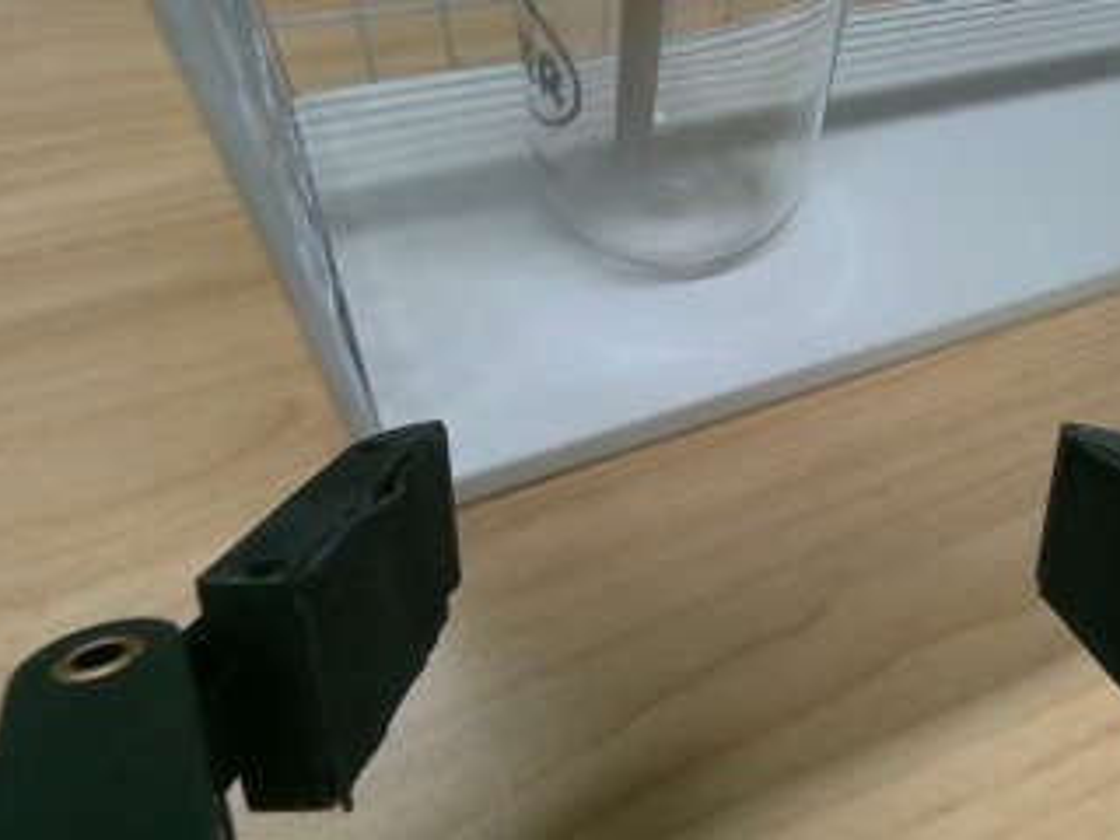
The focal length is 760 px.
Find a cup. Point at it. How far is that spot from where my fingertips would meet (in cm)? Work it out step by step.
Where the fingertips would meet: at (737, 471), depth ≈ 11.4 cm
Cup: at (680, 85), depth ≈ 14.8 cm
Forward = object depth - fingertip depth = 14.8 - 11.4 = 3.4 cm
Right of the fingertips ≈ -0.8 cm
Down from the fingertips ≈ -7.3 cm
Straight-line distance = √(forward² + right² + down²) = √(3.4² + (-0.8)² + (-7.3)²) = 8.1 cm
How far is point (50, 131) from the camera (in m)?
0.235
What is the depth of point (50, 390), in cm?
17.9
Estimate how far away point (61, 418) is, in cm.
17.4
